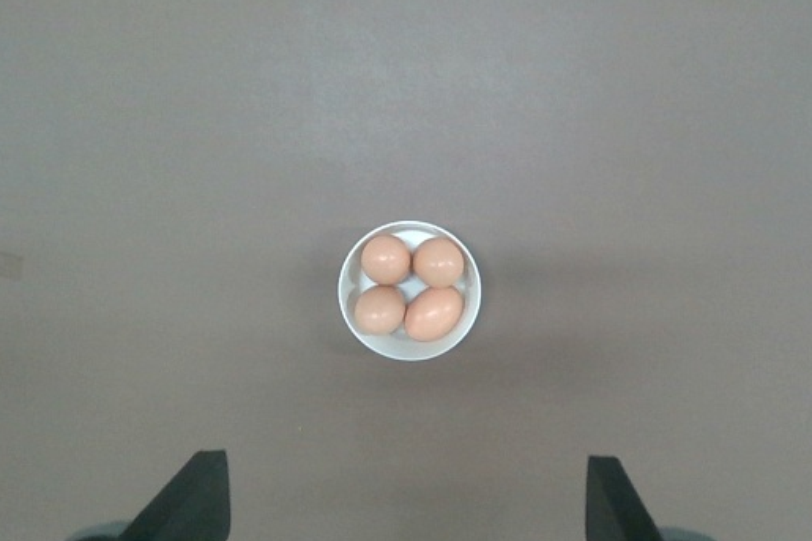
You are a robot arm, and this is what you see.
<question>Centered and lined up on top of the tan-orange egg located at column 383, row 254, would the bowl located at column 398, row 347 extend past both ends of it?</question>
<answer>Yes.</answer>
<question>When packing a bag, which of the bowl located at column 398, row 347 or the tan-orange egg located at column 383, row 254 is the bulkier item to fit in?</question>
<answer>The bowl.</answer>
